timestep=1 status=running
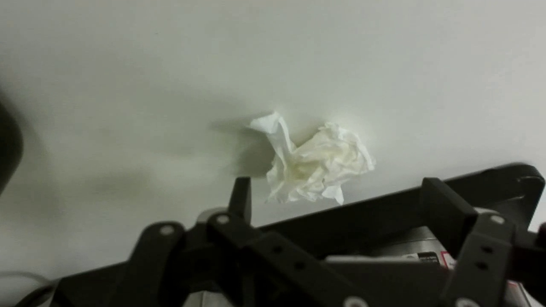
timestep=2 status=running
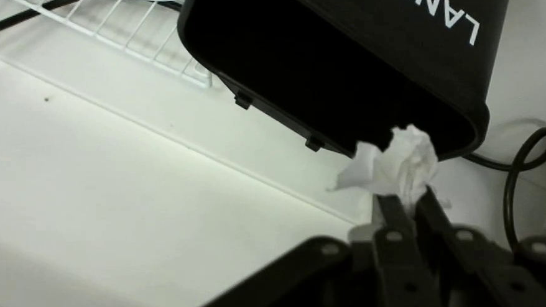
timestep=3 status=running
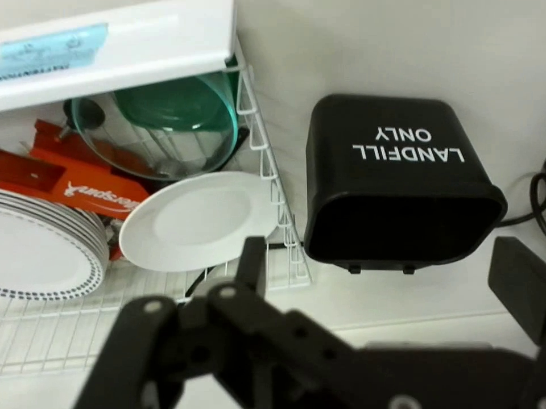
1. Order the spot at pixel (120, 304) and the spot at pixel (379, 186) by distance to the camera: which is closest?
spot at pixel (379, 186)
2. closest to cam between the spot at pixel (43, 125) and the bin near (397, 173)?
bin near (397, 173)
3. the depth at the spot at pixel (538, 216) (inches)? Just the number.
21.2
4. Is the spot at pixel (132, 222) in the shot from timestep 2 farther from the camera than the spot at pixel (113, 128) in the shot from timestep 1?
yes
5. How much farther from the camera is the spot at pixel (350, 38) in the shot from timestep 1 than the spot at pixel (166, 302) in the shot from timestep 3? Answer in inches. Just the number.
1.5
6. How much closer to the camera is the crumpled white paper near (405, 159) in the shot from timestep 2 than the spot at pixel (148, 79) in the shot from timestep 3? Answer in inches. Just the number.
5.2
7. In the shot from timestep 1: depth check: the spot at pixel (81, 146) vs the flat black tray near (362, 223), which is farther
flat black tray near (362, 223)
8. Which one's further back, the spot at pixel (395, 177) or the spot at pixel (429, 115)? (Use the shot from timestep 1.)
spot at pixel (395, 177)
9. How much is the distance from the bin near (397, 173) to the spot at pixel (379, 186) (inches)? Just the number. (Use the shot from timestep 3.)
1.1
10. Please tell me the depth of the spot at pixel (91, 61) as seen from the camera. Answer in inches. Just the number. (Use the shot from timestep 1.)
6.1
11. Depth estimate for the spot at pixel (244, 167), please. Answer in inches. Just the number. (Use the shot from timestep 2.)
21.4
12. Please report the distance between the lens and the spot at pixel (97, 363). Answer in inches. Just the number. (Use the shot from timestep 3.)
3.6
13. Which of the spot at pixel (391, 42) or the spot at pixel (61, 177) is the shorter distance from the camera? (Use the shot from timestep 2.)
spot at pixel (391, 42)
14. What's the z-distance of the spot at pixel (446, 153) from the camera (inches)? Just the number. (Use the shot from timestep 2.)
11.4
